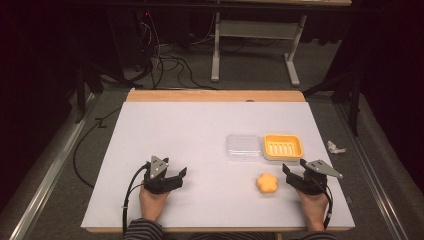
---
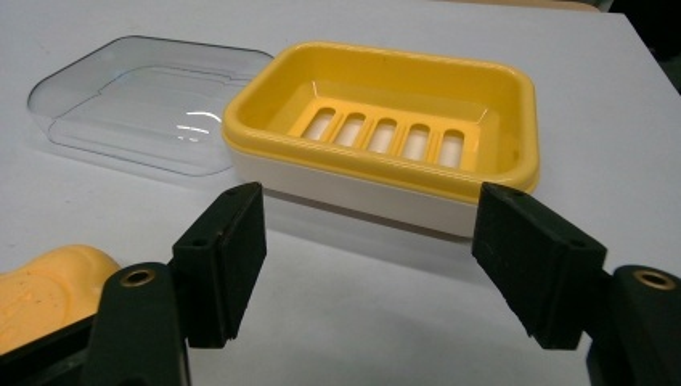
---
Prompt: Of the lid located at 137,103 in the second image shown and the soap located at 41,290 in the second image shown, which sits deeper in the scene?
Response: The lid

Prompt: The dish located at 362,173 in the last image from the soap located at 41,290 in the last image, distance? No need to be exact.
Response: Around 4 inches

